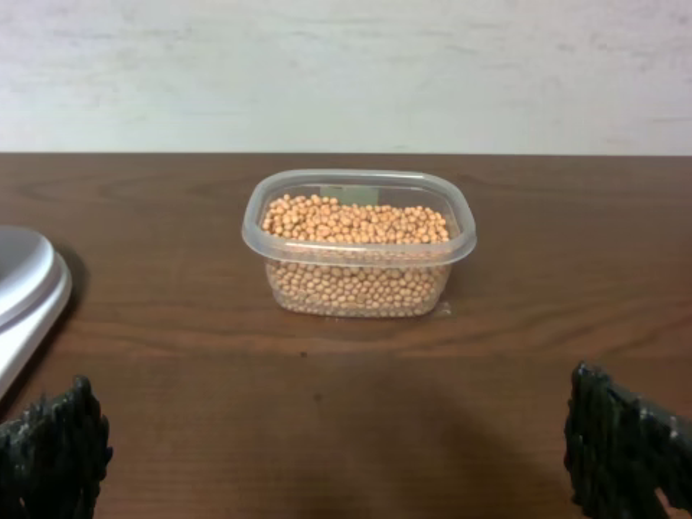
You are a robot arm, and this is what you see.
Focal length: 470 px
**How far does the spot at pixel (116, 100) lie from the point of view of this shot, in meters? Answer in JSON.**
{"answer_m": 0.549}

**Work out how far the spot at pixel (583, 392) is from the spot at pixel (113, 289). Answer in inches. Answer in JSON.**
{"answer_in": 14.1}

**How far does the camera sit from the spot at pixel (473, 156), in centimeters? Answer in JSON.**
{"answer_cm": 61.5}

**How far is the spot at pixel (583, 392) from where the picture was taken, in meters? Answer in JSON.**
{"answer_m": 0.089}

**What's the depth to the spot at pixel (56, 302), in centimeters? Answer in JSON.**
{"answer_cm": 32.1}

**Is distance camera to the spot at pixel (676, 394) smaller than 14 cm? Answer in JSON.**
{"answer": false}

